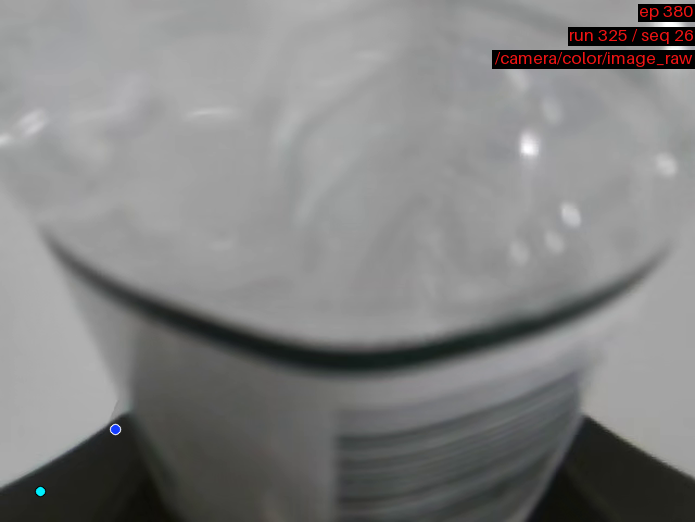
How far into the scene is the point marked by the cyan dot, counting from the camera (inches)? 2.5 inches
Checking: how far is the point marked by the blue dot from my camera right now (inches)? 3.2 inches
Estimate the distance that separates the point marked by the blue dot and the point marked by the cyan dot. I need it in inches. 0.6 inches
